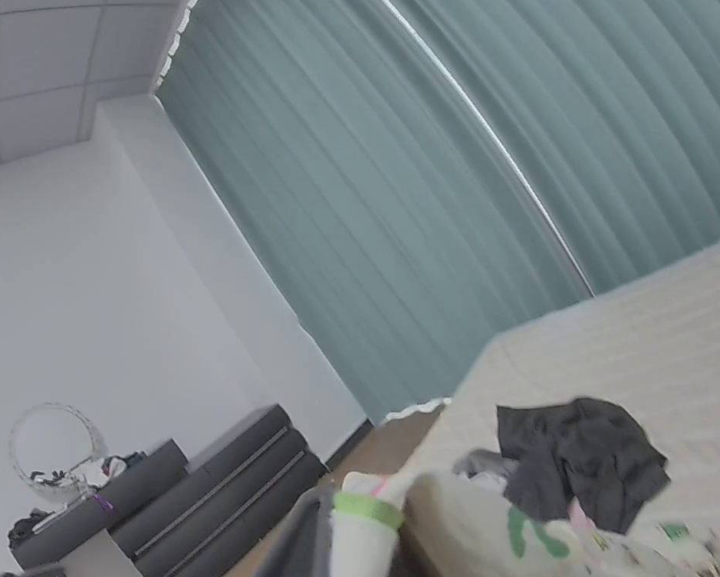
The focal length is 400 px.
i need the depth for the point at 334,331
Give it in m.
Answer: 2.483 m.
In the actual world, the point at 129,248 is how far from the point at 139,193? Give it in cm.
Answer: 38.7 cm.
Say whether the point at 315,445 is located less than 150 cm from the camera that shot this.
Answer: No.
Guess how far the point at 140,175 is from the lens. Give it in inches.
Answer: 90.5 in.
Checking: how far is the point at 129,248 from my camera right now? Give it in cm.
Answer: 243.6 cm.
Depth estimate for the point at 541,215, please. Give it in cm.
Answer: 148.9 cm.
